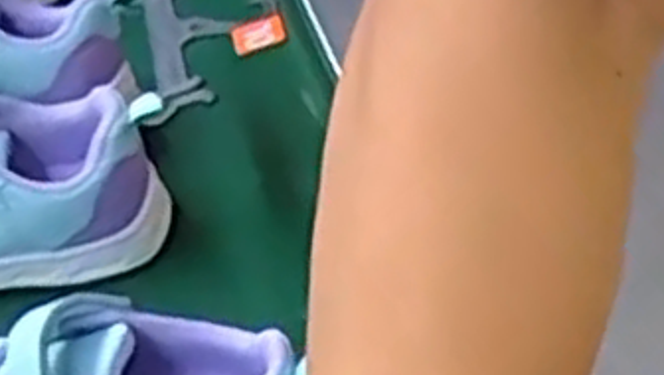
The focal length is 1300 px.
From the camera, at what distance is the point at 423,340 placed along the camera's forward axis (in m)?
0.277

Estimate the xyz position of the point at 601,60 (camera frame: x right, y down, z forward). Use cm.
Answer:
(6.2, -2.9, 29.5)

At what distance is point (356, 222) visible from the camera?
0.294 meters

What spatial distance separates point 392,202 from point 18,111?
1.151 feet

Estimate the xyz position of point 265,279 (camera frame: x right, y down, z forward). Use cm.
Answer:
(-3.2, 4.4, 62.6)

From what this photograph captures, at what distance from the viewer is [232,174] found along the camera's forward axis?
641mm

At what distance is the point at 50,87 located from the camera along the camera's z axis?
61.4 cm

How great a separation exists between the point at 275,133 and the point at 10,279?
0.510 ft

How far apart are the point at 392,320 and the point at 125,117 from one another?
0.307m

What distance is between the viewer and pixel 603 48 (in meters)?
0.294

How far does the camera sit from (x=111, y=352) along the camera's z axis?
1.511 feet

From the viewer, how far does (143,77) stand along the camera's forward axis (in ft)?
2.124

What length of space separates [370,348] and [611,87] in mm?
83

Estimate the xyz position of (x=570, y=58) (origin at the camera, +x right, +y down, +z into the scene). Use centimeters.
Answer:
(5.4, -2.9, 29.0)

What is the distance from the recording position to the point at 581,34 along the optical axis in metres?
0.289

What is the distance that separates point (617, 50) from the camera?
0.296 m
